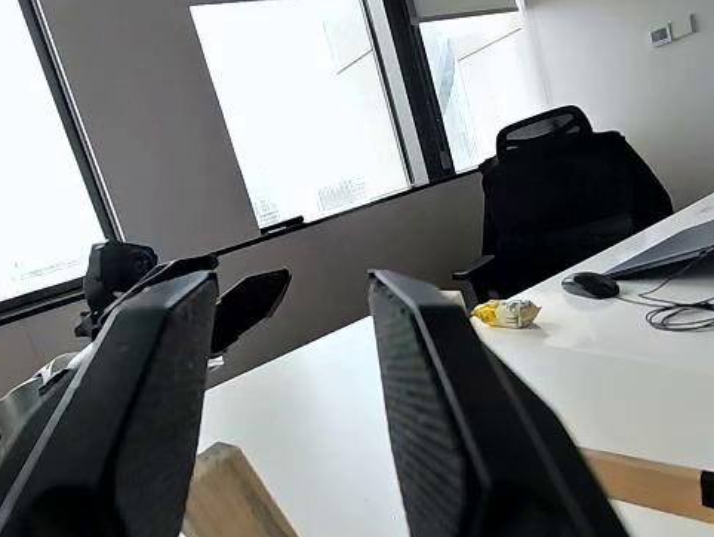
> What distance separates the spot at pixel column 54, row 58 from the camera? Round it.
129 cm
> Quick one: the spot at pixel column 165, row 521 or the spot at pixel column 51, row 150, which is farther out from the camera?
The spot at pixel column 51, row 150
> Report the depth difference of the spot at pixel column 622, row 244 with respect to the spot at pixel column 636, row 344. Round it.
44 cm
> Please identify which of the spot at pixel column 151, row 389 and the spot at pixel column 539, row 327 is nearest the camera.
The spot at pixel column 151, row 389
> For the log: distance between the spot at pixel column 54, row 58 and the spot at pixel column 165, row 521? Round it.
167 cm
